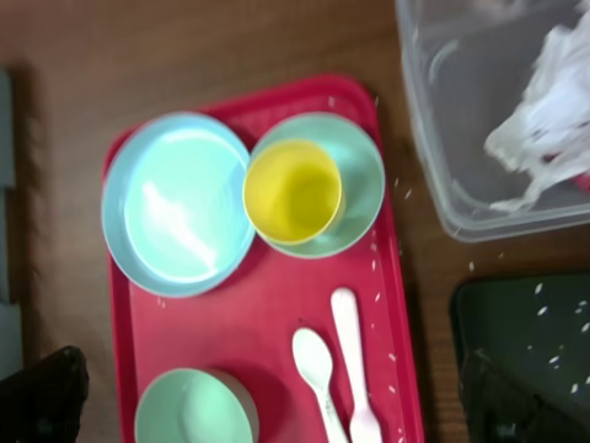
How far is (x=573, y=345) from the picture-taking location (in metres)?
0.317

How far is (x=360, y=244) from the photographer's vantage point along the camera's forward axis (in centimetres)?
36.5

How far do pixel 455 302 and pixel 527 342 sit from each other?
2.38 inches

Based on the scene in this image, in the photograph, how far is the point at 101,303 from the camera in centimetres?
44.2

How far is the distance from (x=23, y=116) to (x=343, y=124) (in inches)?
17.00

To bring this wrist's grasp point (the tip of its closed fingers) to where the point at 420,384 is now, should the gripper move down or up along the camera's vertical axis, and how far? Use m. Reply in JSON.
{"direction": "down", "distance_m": 0.104}

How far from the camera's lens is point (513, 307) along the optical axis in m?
0.330

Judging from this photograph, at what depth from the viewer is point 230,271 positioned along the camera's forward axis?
380 millimetres

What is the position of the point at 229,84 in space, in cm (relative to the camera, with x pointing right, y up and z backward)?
(-7.0, 14.4, -41.6)

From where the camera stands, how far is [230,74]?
41.6 cm

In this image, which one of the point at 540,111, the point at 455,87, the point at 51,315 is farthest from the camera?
the point at 51,315

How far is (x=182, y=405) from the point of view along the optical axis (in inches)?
15.70

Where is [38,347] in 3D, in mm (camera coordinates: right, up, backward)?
(-311, -153, -463)

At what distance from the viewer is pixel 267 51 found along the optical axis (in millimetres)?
406

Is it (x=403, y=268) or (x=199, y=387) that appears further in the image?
(x=199, y=387)

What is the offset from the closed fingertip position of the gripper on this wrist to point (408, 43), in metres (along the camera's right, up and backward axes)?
(0.080, 0.151, -0.169)

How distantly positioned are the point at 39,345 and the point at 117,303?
0.445ft

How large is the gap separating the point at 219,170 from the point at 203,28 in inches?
6.40

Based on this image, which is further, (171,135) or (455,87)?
(171,135)

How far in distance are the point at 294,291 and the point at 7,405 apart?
320 mm

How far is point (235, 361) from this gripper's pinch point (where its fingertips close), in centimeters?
31.8

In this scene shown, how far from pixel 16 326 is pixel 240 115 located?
1.233ft

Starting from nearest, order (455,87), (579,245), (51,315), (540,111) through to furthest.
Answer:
1. (540,111)
2. (579,245)
3. (455,87)
4. (51,315)

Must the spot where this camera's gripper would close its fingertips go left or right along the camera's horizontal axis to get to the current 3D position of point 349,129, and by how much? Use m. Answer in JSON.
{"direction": "right", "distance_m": 0.050}

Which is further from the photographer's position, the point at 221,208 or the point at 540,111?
the point at 221,208

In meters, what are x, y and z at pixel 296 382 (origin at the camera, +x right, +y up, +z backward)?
(0.001, -0.150, -0.373)

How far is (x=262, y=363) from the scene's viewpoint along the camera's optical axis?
383 mm
